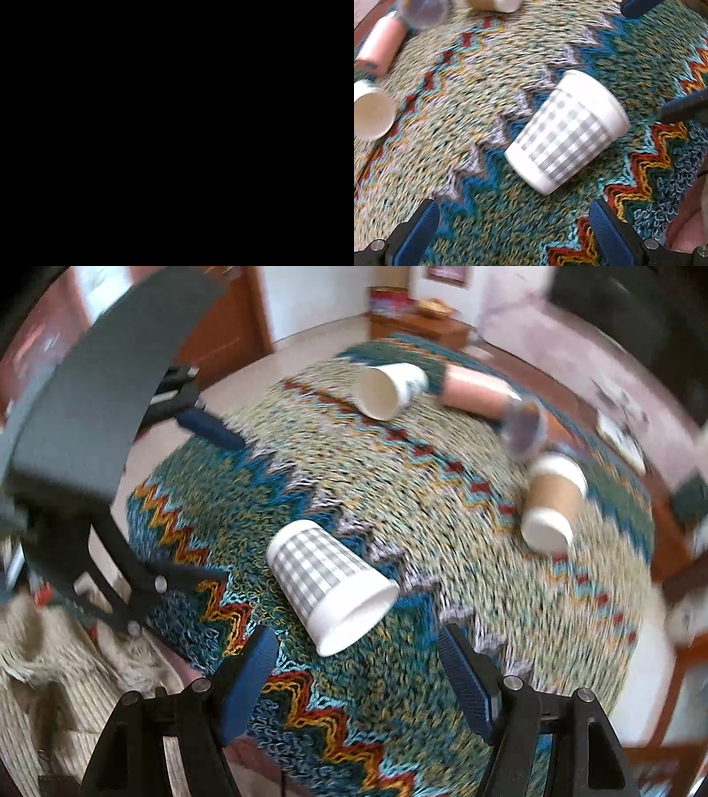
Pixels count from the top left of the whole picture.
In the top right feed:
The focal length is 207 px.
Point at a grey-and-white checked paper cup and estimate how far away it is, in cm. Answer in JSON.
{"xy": [565, 133], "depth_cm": 14.0}
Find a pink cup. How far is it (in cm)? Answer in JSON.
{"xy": [382, 43], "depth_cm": 25.7}
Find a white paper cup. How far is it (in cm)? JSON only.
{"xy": [369, 114], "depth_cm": 22.5}
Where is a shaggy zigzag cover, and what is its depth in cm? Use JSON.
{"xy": [478, 129], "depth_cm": 22.7}
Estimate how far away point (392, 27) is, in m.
0.263
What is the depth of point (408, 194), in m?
0.232
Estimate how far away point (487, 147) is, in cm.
22.0
